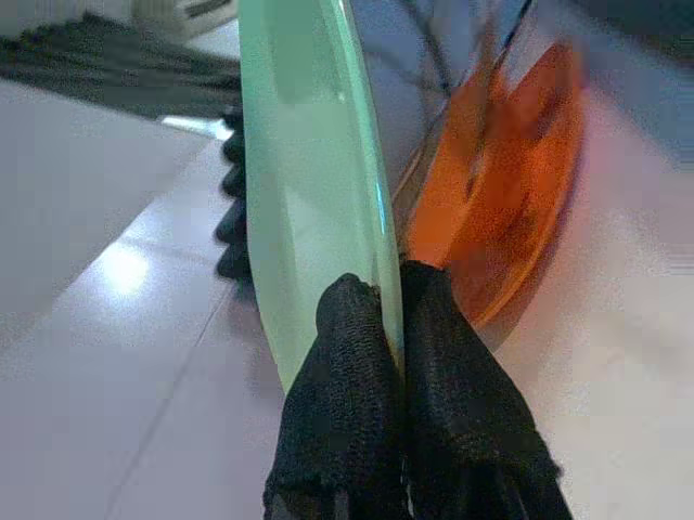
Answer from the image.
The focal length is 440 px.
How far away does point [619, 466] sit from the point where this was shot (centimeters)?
Looks like 18.3 centimeters.
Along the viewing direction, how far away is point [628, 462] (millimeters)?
Close to 178 millimeters.
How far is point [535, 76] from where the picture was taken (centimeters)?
Roughly 37.0 centimeters from the viewpoint.
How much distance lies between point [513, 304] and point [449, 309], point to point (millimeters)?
Roughly 281 millimeters in a straight line.
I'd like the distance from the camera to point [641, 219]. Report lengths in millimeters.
212 millimeters, roughly.
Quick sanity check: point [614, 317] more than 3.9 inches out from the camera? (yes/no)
Yes.
